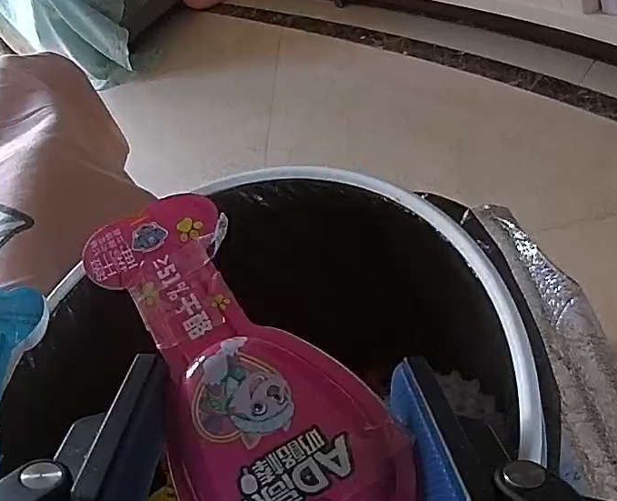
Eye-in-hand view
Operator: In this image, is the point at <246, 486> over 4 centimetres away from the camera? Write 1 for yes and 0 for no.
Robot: 1
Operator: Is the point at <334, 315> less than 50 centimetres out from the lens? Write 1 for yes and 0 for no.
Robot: 1
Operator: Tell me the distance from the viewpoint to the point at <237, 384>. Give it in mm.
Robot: That's 108 millimetres.
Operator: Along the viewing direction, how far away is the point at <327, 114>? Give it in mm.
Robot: That's 1057 millimetres.
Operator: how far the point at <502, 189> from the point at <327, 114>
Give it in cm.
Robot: Just about 40.6 centimetres.
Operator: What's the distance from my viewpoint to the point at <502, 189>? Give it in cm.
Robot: About 78.8 centimetres from the camera.
